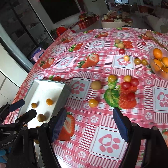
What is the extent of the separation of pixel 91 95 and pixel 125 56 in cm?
17.0

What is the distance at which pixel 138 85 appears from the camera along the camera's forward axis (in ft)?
0.565

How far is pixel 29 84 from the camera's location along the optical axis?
1.103ft

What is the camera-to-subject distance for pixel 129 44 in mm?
277

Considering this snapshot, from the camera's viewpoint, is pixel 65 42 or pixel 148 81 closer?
pixel 148 81

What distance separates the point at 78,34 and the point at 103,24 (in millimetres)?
1290

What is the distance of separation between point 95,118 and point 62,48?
459 mm

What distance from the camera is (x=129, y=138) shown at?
0.054 m

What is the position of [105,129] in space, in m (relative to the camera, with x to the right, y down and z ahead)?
(0.045, 0.098, 0.148)

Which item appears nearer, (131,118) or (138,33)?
(131,118)

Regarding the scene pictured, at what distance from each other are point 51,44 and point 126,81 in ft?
1.530

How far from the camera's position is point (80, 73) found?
10.47 inches

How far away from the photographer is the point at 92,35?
439mm

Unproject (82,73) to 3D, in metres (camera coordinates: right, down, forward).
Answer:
(-0.006, -0.035, 0.265)

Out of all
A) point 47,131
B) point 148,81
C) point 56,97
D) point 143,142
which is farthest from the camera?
point 56,97

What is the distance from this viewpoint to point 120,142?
0.117 m

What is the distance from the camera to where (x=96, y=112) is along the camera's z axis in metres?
0.177
